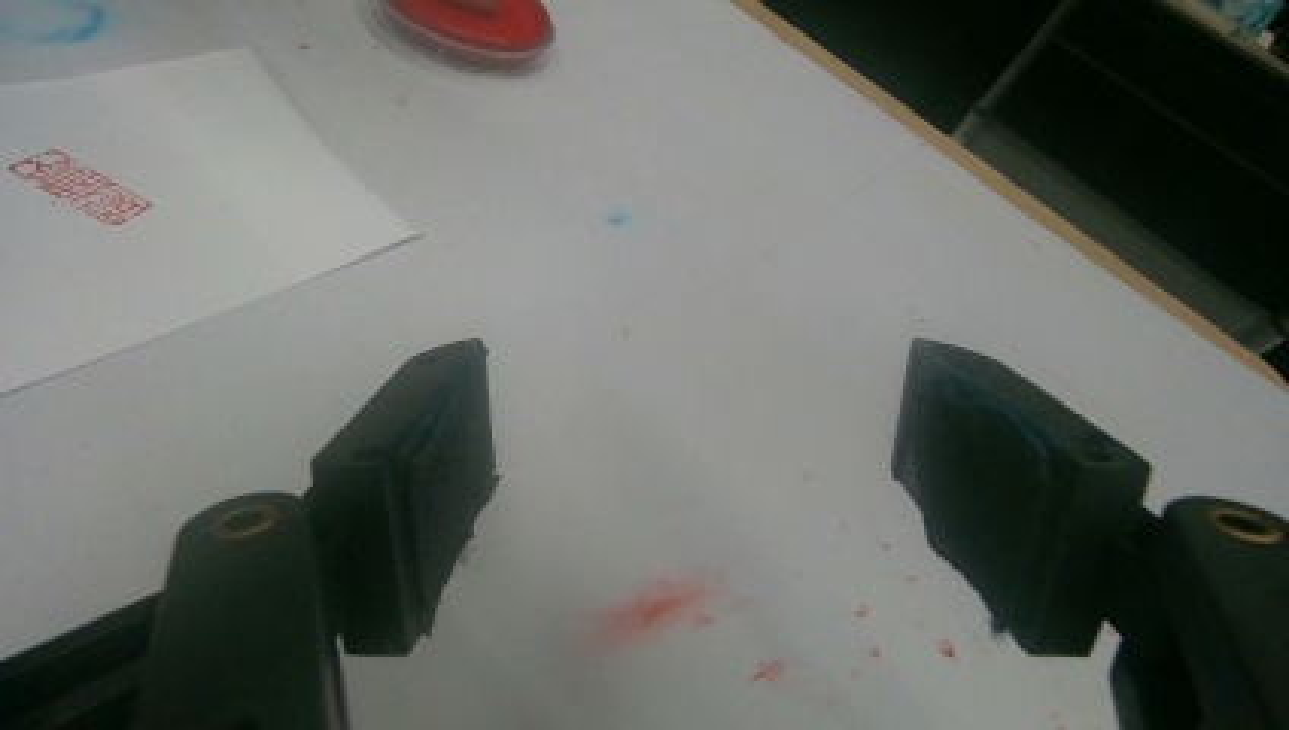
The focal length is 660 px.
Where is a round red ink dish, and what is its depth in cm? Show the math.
Pixel: (500, 38)
Opposite edges: (402, 34), (551, 34)
Apparent size = 551 − 402 = 149 px
Actual size ≈ 6.4 cm
Depth = focal length × actual size / apparent size = 660 × 6.4 / 149 = 28.3 cm
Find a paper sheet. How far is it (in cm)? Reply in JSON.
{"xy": [180, 199], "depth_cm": 18.7}
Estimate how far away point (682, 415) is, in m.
0.202
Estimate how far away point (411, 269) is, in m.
0.201
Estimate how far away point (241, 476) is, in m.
0.145
